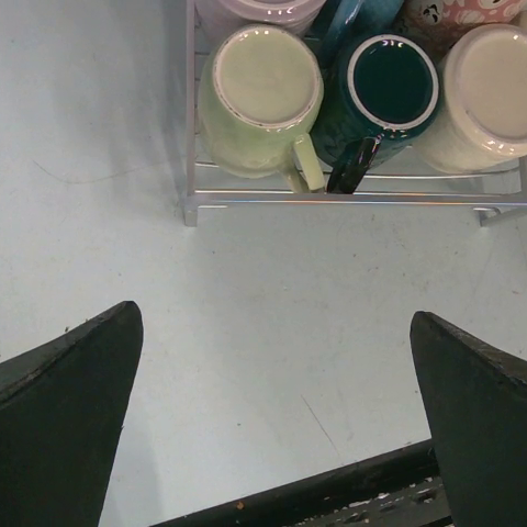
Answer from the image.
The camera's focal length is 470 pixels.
Q: In a horizontally flipped copy of this photo, which side of the dark teal mug at (383, 87) would the pale green cup at (260, 90) be on: right or left?
A: Right.
Q: Should a gripper that must stay clear of the pale green cup at (260, 90) avoid moving right from the dark teal mug at (383, 87), as seen by the camera?
A: No.
